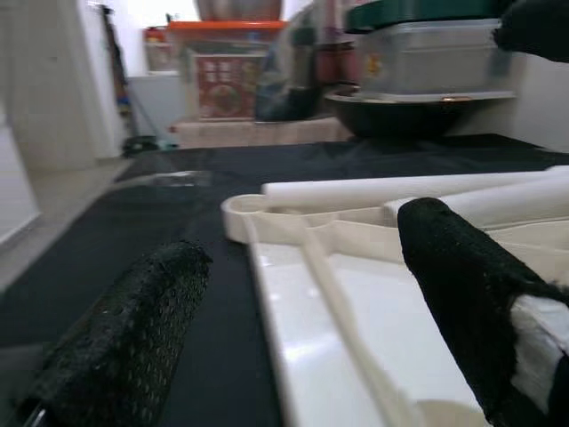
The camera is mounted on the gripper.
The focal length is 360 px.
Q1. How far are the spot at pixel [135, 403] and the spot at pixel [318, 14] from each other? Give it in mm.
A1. About 1208 mm apart.

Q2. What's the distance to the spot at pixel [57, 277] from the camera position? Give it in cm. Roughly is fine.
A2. It's 33 cm away.

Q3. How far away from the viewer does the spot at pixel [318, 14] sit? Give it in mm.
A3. The depth is 1084 mm.

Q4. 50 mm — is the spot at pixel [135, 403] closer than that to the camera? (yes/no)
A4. No.

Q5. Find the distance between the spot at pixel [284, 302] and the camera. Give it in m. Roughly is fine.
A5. Roughly 0.26 m from the viewpoint.

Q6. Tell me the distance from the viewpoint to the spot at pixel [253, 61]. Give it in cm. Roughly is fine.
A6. Close to 106 cm.

